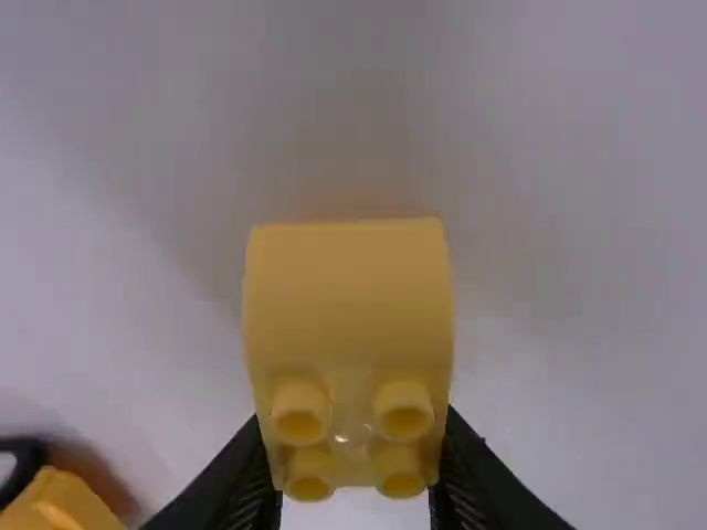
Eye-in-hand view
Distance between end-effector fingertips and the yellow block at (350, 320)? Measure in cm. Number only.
4.1

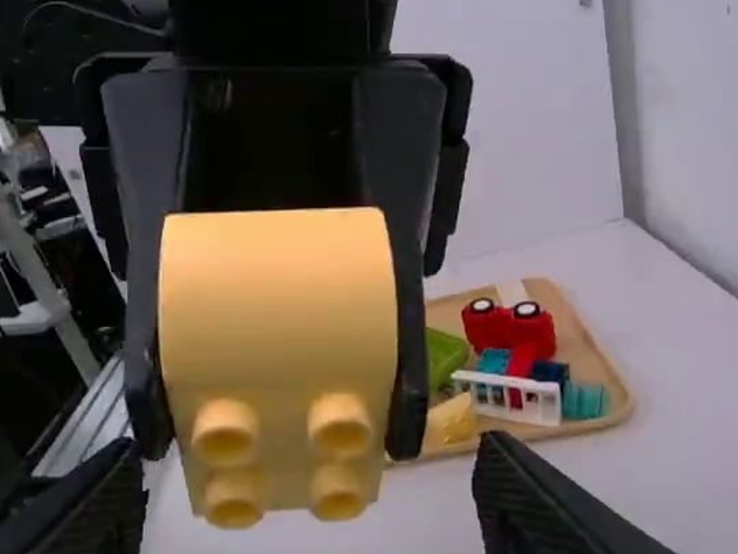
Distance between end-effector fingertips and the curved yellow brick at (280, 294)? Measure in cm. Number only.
3.9

